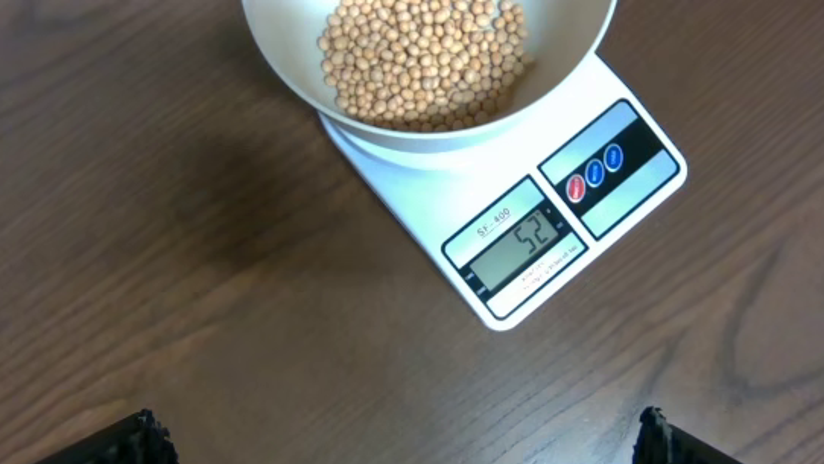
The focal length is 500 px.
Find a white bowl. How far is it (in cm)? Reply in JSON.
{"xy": [569, 31], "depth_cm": 24.0}
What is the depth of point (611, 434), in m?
0.29
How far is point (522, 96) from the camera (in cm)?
26.4
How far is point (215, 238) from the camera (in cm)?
30.9
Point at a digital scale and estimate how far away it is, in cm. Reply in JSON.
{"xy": [514, 206], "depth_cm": 28.6}
